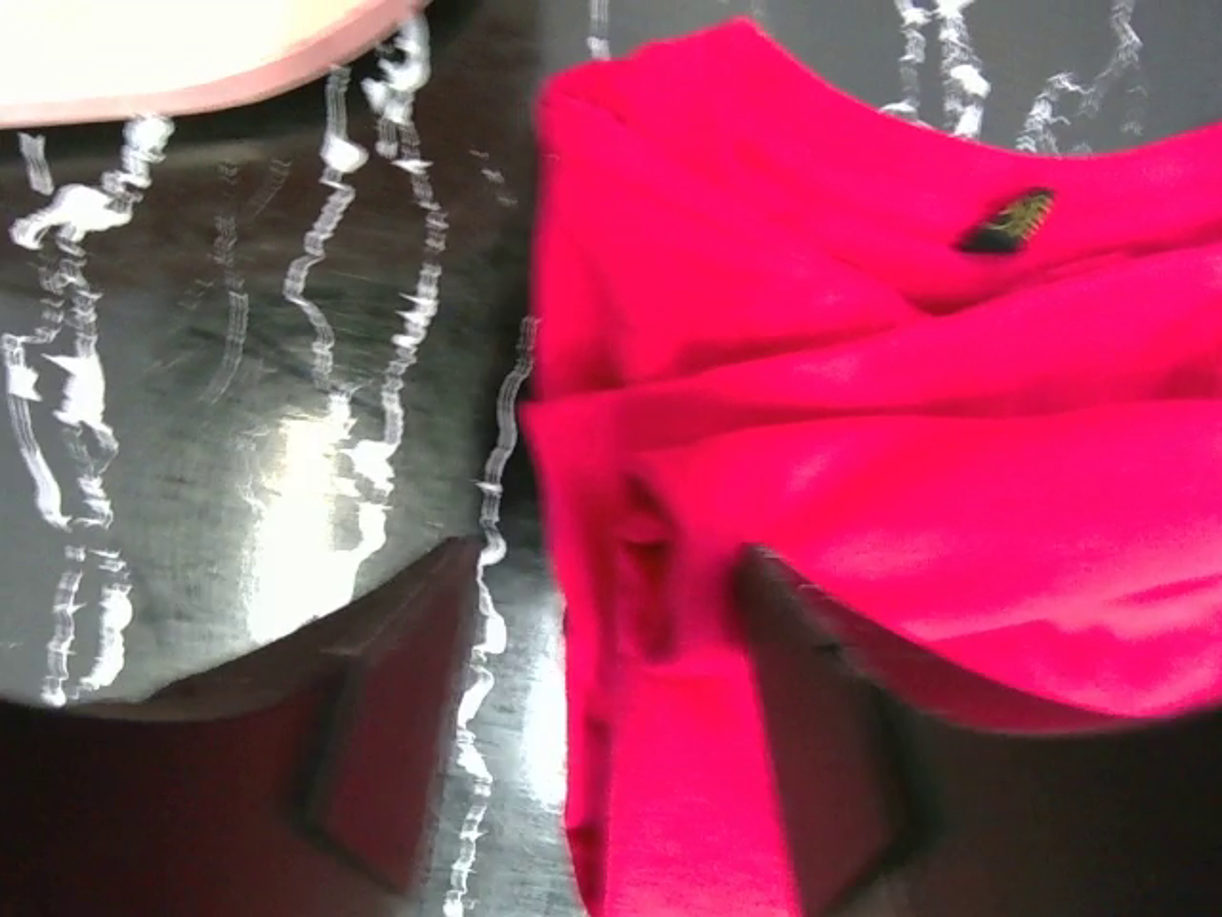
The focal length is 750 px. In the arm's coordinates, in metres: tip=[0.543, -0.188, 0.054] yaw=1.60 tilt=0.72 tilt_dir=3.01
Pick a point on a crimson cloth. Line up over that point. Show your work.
Crimson cloth: pixel (974, 440)
Going straight down, the gripper lands at: (596, 543)
Offset right in the image: about 0.078 m
Offset up in the image: about 0.024 m
Image right, in the arm's axes = (cos(yaw), sin(yaw)) = (cos(1.60), sin(1.60)) = (-0.029, 1.000)
Image up, in the arm's axes = (-sin(yaw), cos(yaw)) = (-1.000, -0.029)
Move = offset right * image right + offset up * image up = 0.078 * (-0.029, 1.000) + 0.024 * (-1.000, -0.029) = (-0.026, 0.077) m
New position = tip + move = (0.543, -0.188) + (-0.026, 0.077) = (0.517, -0.111) m
Length of the move = sqrt((-0.026)^2 + 0.077^2) = 0.081 m
Already lined up (within 0.02 m)? 0.081 >= 0.02, so no
